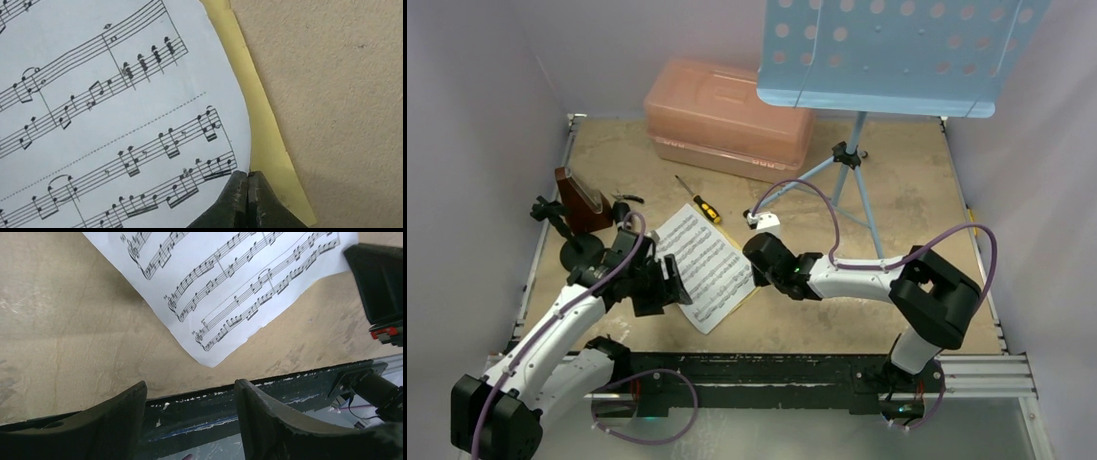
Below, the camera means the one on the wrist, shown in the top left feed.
Could you estimate how far the yellow page at [259, 115] is from the camera?

16.8 centimeters.

I need the actual distance from the spot at [20, 150] to the yellow page at [259, 115], not the on-screen one.

11.4 centimeters.

The spot at [299, 29] — depth?

16.2 centimeters.

the camera and the spot at [392, 54] less than 20 centimeters apart?

Yes.

